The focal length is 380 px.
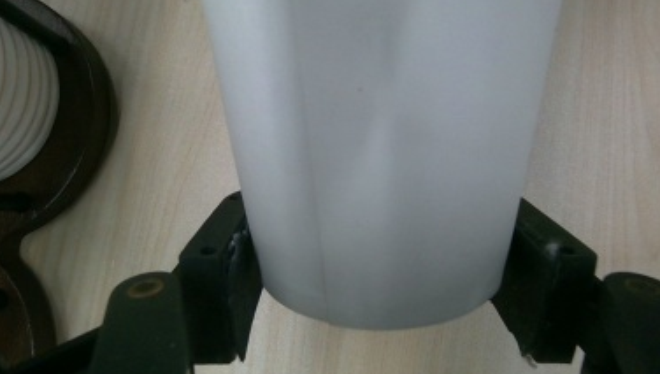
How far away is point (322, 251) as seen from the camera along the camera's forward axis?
63 millimetres

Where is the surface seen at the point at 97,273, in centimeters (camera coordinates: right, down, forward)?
(-9.6, 3.6, 15.6)

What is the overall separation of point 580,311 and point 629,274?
0.034 ft

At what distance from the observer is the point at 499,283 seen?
0.254 feet

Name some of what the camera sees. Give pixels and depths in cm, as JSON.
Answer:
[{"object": "cup", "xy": [374, 155], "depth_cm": 5.5}]

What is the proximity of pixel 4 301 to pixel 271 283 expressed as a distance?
13.4cm

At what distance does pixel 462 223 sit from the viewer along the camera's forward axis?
61mm

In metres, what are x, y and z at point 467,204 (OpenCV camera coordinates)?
(0.022, 0.003, 0.060)

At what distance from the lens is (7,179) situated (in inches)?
5.87

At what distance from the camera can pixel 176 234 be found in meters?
0.16

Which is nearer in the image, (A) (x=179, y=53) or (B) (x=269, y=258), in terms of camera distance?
(B) (x=269, y=258)

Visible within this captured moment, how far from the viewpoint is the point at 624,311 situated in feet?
0.18

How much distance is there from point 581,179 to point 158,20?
7.53 inches

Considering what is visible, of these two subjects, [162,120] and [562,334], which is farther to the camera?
[162,120]

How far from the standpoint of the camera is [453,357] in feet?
0.49

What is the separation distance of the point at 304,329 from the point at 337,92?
0.12 m

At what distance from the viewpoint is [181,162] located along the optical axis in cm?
16.0
